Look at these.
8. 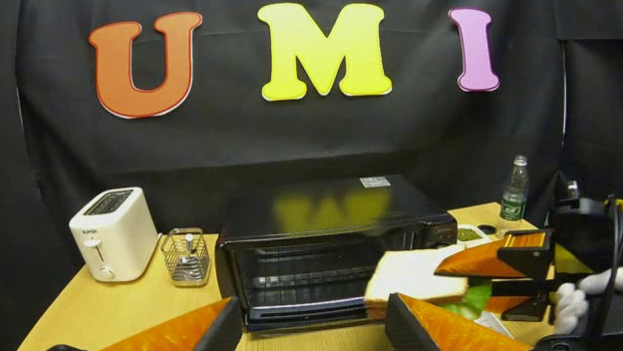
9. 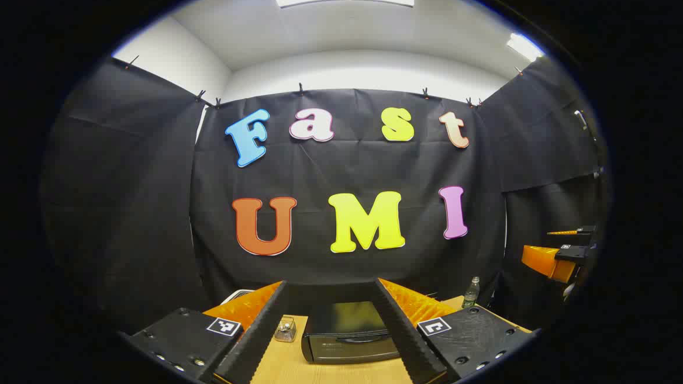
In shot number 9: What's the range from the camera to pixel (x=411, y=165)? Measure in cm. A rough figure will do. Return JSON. {"answer_cm": 84}
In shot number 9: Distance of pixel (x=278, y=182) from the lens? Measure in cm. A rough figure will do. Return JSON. {"answer_cm": 78}
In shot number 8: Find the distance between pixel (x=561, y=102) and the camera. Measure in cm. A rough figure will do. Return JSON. {"answer_cm": 80}
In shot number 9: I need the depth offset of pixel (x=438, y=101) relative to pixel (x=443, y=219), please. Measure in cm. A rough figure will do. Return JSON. {"answer_cm": 19}
